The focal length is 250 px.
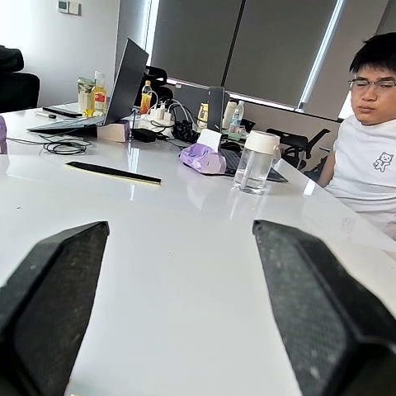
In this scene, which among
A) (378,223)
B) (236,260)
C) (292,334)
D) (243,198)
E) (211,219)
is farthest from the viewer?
(378,223)

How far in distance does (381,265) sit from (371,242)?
0.377ft

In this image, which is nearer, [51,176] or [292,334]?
[292,334]

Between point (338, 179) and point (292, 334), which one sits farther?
point (338, 179)

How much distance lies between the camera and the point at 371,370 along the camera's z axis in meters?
0.049

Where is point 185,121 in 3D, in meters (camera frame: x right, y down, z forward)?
(-0.056, -0.325, 1.092)

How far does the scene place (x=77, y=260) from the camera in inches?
2.91

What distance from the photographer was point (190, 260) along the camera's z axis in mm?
343

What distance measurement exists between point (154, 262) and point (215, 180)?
0.417 m

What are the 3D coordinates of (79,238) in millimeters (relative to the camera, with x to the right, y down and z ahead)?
(-37, 13, 76)

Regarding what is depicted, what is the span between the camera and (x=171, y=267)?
0.321 meters

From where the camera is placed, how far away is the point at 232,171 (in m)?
0.802

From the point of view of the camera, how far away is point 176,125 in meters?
1.088

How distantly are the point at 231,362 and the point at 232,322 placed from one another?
4.6 cm

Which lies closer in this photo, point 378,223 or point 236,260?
point 236,260

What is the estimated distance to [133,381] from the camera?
0.186 m

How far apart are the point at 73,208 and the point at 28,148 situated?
326 millimetres

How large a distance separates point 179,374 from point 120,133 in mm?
777

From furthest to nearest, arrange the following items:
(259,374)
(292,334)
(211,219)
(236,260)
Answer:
(211,219), (236,260), (259,374), (292,334)

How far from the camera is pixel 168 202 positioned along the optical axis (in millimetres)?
507

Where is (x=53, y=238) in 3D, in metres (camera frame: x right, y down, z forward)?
(-0.042, 0.012, 0.072)

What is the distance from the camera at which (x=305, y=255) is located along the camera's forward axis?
67 millimetres

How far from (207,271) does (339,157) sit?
836 mm
